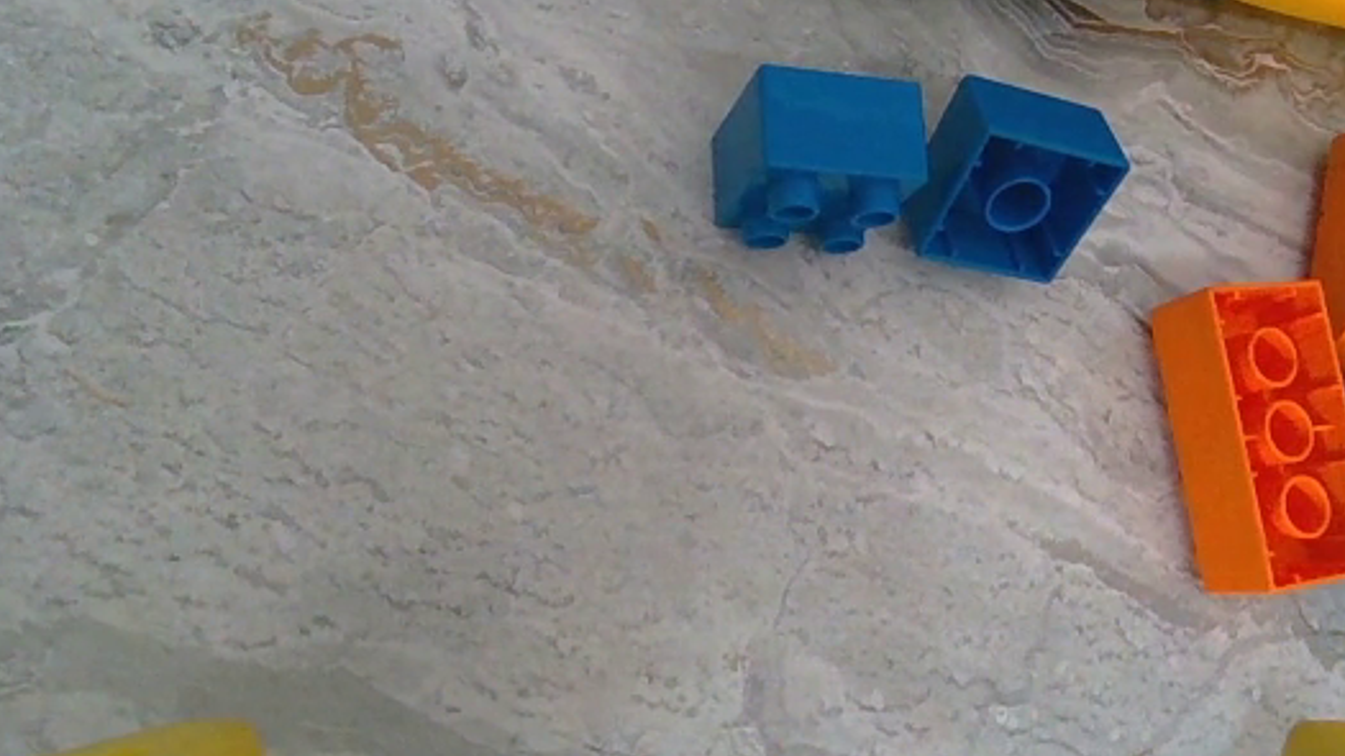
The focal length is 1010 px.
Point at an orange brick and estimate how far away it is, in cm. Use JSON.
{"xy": [1274, 431], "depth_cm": 21.4}
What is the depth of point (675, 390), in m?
0.192
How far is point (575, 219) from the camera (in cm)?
19.2
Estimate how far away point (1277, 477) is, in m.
0.211
